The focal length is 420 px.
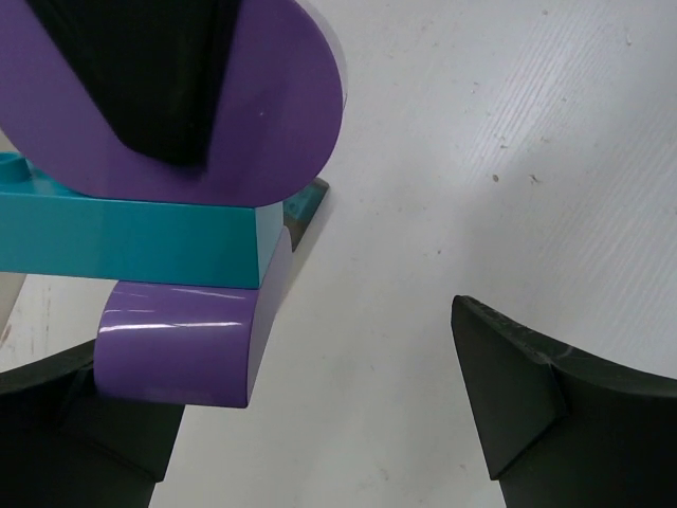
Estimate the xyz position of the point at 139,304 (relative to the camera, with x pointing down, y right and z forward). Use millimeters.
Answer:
(9, -41, 84)

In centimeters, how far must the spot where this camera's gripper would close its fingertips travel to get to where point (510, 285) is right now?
20.1

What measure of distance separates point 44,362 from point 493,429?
111 mm

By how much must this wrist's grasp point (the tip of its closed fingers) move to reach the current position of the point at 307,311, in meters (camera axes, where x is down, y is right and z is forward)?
(0.030, -0.025, 0.223)

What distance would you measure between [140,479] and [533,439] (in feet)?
0.31

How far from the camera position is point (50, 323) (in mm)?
535

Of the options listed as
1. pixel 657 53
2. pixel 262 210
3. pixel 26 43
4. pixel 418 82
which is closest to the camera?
pixel 26 43

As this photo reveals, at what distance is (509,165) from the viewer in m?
0.31

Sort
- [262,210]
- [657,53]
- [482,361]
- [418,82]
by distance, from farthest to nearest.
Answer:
[418,82]
[657,53]
[482,361]
[262,210]

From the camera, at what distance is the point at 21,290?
0.57 meters

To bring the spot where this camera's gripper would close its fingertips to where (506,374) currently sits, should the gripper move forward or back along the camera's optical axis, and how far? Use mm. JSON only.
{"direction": "back", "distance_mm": 48}

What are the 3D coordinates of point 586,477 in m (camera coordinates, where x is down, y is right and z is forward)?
(0.037, 0.042, 0.069)

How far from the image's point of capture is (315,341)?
0.37 m

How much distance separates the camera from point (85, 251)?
0.274 ft

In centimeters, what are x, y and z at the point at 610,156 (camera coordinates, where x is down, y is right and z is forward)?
(-7.2, 18.6, 28.3)

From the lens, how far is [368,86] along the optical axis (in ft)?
1.20

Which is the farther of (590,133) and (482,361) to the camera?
(590,133)

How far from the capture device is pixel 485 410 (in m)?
0.12

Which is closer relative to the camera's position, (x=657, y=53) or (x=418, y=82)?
(x=657, y=53)

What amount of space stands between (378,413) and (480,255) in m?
0.15

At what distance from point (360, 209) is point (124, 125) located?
0.30m

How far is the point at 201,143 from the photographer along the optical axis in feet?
0.23

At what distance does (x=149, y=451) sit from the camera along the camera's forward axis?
0.360ft

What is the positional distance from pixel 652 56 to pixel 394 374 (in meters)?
0.29

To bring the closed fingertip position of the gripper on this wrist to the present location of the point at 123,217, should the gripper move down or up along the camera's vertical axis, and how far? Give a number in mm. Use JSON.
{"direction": "up", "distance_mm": 24}

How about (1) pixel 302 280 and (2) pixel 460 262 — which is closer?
(2) pixel 460 262
